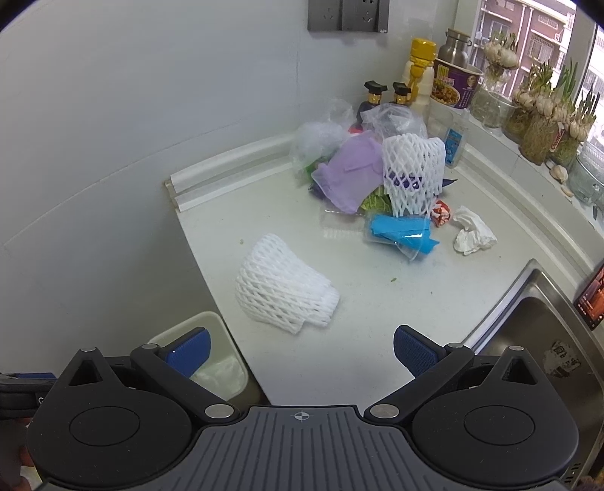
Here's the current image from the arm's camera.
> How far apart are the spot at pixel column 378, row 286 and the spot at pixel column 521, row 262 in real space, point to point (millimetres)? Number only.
288
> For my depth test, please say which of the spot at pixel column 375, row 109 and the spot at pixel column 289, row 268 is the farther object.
spot at pixel column 375, row 109
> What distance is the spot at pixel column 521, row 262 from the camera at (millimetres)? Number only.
390
